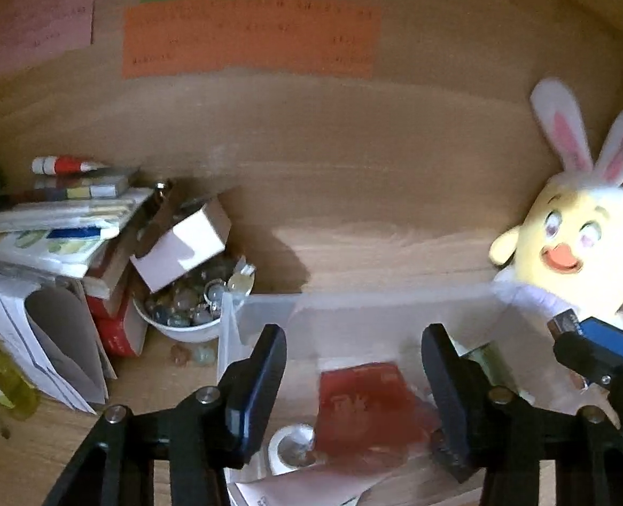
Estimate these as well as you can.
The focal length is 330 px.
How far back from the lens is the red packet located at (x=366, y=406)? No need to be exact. Measured from the camera, the red packet located at (x=366, y=406) is 20 cm away.
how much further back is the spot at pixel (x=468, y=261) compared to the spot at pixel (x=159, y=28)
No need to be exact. With the spot at pixel (x=159, y=28) set to zero depth, the spot at pixel (x=468, y=261) sits at 18 cm.
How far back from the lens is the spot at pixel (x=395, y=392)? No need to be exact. The estimated depth of the spot at pixel (x=395, y=392) from the camera is 21 cm.
